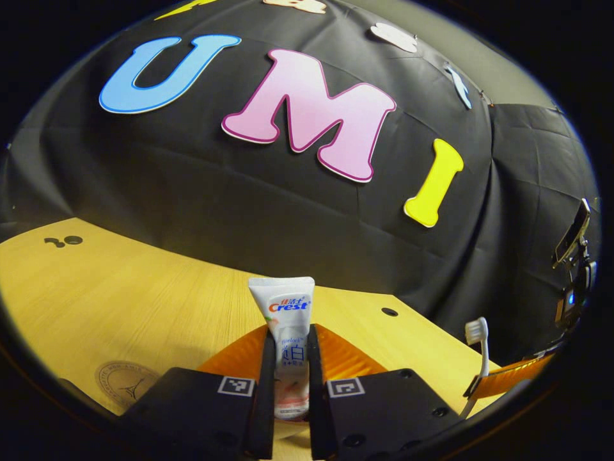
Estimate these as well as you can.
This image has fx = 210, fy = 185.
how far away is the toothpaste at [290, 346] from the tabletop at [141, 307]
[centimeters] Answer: Around 26.9 cm.
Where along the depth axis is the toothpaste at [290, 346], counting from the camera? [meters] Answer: The toothpaste at [290, 346] sits about 0.108 m away.
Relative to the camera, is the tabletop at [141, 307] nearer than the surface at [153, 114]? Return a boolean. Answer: True
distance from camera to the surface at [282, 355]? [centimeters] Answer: The camera is 10.3 cm from the surface at [282, 355].
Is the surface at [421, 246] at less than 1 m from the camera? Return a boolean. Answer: True
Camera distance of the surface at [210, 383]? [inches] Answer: I'd say 2.1 in.
